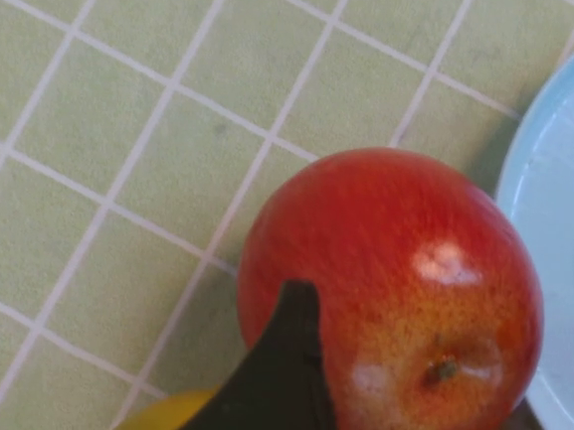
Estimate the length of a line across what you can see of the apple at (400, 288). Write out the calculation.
True size: about 7.6 cm
Opposite edges: (238, 288), (539, 288)
Size in the image = 539 - 238 = 301 px
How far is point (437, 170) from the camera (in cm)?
15.5
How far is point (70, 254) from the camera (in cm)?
21.1
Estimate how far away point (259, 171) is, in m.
0.214
